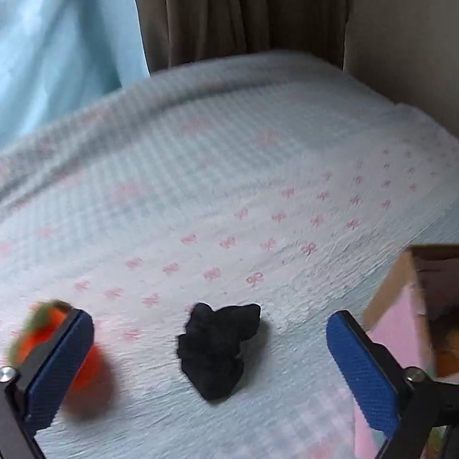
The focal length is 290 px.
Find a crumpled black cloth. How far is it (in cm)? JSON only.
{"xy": [218, 348], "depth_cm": 19.5}
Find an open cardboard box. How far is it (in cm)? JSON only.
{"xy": [416, 288], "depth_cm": 12.3}
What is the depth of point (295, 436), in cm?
16.7
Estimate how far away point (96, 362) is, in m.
0.21
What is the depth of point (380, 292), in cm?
17.1
